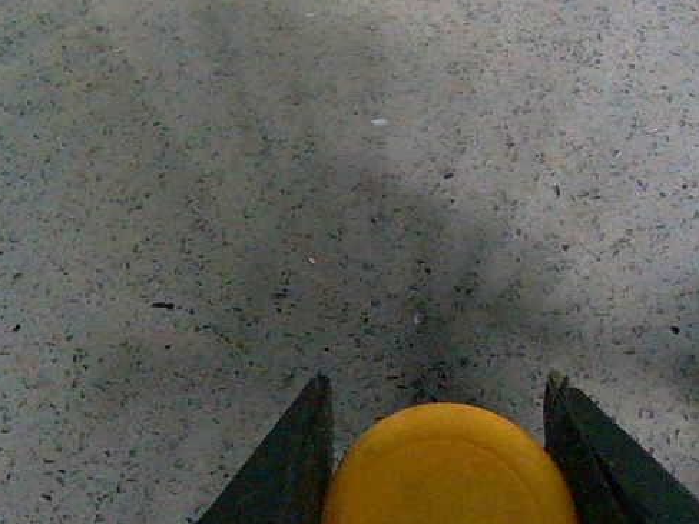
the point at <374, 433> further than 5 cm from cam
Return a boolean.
true
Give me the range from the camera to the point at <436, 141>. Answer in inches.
about 7.5 in
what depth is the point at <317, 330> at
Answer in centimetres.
about 16.6 cm
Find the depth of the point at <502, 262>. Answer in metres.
about 0.170 m
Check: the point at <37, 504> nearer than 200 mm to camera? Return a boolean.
true
